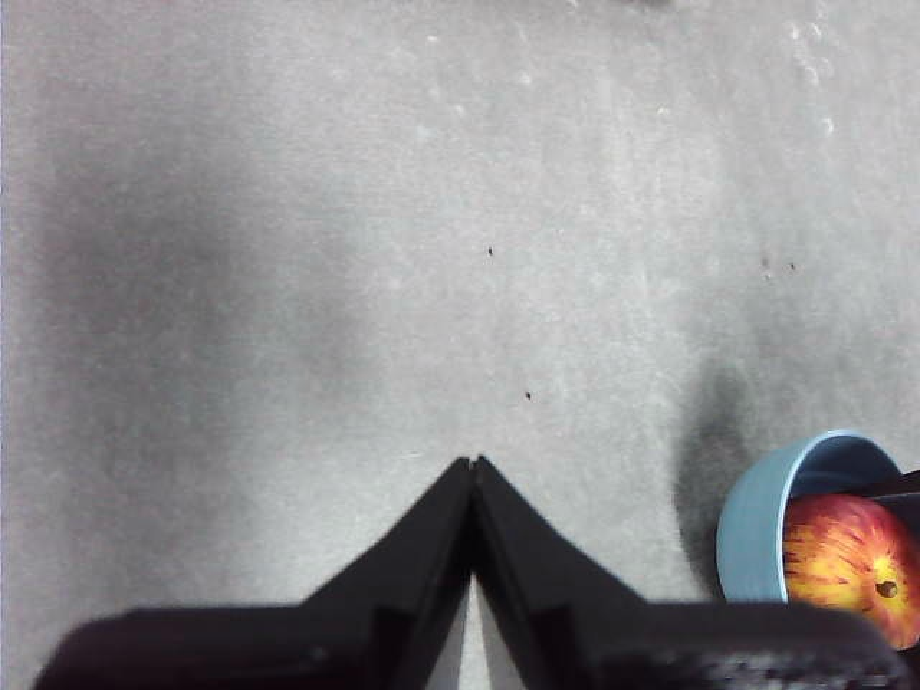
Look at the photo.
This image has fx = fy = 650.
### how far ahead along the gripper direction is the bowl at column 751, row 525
0.134 m

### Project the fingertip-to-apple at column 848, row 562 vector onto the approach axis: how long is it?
0.120 m

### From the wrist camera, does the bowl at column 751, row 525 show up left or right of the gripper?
Right

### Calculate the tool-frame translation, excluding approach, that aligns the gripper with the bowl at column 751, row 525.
Right 0.120 m and down 0.102 m

